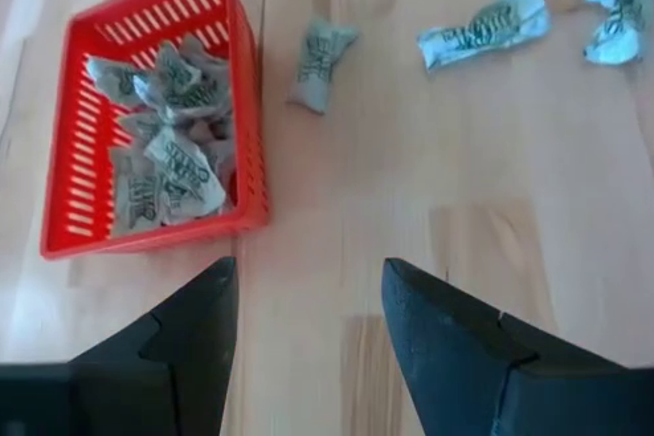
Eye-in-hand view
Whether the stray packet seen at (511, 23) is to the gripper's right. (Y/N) Y
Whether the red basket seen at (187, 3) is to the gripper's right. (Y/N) N
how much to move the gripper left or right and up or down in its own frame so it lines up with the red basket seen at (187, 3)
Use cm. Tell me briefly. The gripper should go 6.0 centimetres left and 7.9 centimetres up.
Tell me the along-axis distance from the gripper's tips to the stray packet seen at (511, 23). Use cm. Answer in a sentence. To be level with the stray packet seen at (511, 23), the gripper must still advance 12.6 centimetres.
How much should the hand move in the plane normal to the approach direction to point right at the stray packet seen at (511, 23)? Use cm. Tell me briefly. Move 10.5 centimetres right and 6.6 centimetres up.
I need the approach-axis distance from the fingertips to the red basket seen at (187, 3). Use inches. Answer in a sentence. The axial distance from the jaws to the red basket seen at (187, 3) is 6.8 inches.
